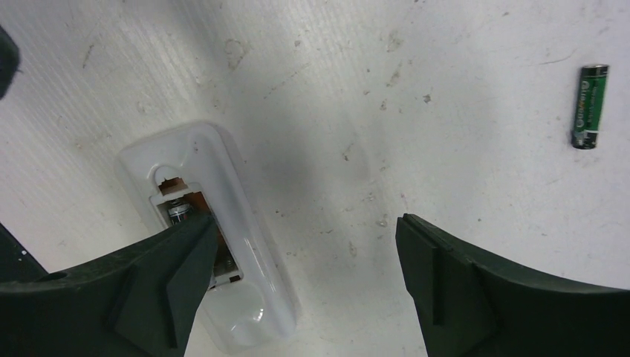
Measured at the fingertips, my distance to the dark green-lettered cylindrical battery located at (593, 74) is sixteen centimetres.
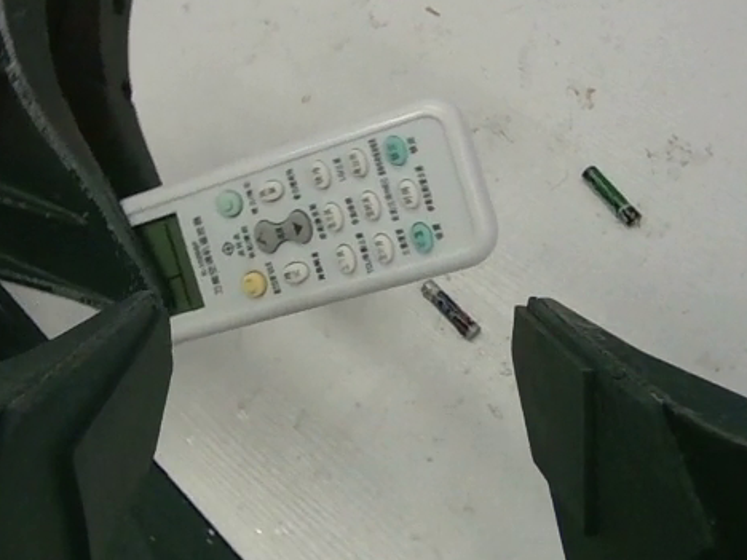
Measured at the fingertips, my distance to the remote control located at (332, 220) is five centimetres.
